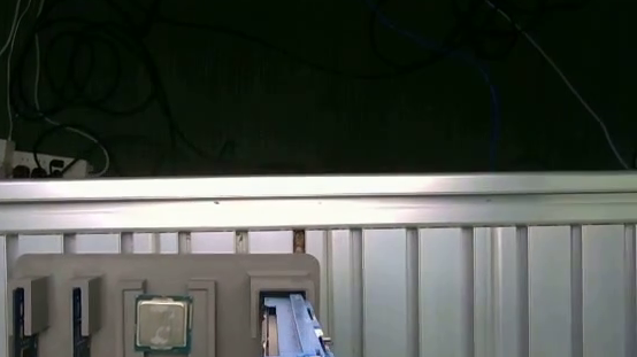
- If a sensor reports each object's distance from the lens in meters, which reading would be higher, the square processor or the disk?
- the square processor
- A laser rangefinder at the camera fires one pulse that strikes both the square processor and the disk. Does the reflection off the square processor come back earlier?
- no
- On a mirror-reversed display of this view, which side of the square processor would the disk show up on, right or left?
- left
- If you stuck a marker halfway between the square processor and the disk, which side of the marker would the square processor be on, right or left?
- left
